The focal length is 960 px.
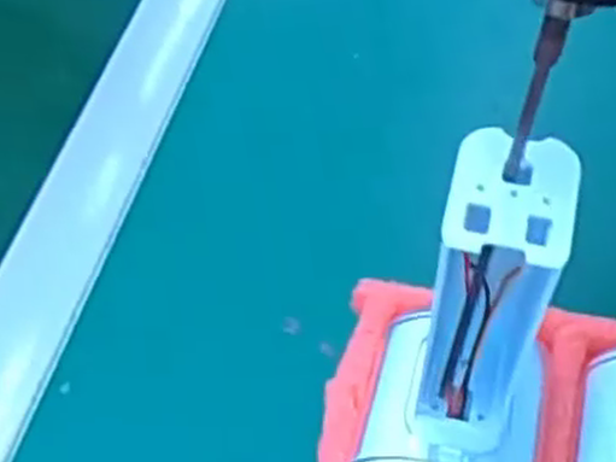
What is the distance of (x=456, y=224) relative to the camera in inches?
7.60

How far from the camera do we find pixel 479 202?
19.6cm

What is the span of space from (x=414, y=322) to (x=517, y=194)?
105 millimetres

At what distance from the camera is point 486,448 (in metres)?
0.26

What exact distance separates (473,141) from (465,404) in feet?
0.31

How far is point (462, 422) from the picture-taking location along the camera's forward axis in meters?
0.27

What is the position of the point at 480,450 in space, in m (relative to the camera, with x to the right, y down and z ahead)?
(0.048, 0.061, 0.264)

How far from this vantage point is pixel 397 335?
0.30 metres

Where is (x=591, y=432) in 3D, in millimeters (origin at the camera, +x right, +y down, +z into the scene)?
(84, 60, 280)

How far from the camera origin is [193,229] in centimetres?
55.5

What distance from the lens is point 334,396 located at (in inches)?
12.02

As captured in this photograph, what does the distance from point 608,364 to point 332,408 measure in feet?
0.28

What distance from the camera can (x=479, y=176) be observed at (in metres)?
0.20

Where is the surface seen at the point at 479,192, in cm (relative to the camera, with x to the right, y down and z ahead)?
(3.5, -0.8, 19.7)

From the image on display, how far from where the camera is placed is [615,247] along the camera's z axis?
421 millimetres
